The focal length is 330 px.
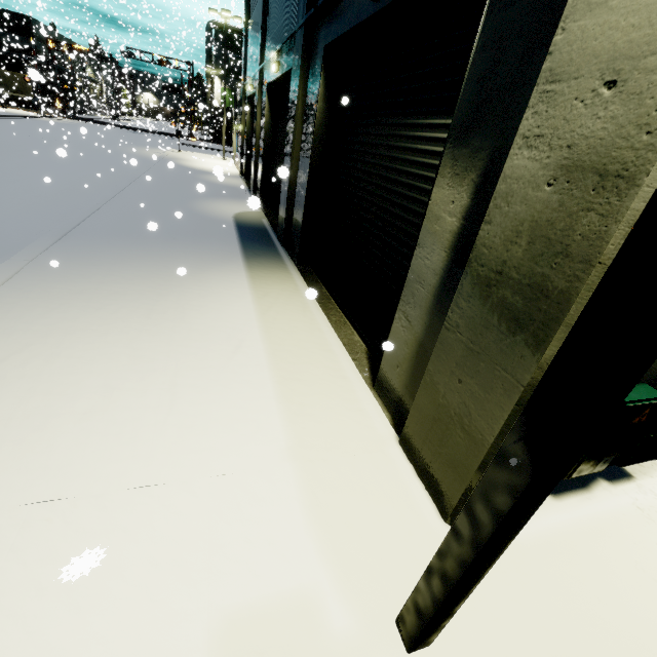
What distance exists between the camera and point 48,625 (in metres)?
1.92

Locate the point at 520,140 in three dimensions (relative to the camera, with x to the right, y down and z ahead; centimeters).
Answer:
(127, -124, 217)

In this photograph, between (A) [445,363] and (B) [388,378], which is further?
(B) [388,378]

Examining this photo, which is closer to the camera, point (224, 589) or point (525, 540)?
point (224, 589)

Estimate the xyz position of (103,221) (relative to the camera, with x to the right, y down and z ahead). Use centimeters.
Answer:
(-591, -281, 862)

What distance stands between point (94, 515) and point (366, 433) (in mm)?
2483

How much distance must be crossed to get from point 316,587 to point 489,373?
1956 millimetres

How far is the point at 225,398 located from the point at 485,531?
295 centimetres

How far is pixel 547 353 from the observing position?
6.60 feet

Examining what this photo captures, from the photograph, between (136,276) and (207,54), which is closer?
(136,276)

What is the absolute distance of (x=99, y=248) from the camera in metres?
6.95

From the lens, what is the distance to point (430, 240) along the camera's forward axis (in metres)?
3.39

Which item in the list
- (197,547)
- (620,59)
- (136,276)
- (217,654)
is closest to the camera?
(620,59)

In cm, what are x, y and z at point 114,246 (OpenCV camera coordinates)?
(-469, -179, 720)

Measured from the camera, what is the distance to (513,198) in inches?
87.4

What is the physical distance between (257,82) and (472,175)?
1503 centimetres

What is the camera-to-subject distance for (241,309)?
5.66 metres

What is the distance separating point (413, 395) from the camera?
12.1 ft

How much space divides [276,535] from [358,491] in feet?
2.71

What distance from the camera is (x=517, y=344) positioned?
2.20 m

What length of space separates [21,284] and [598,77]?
23.5 feet

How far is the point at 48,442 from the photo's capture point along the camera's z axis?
115 inches

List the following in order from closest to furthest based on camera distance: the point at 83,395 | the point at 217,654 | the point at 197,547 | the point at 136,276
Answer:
1. the point at 217,654
2. the point at 197,547
3. the point at 83,395
4. the point at 136,276
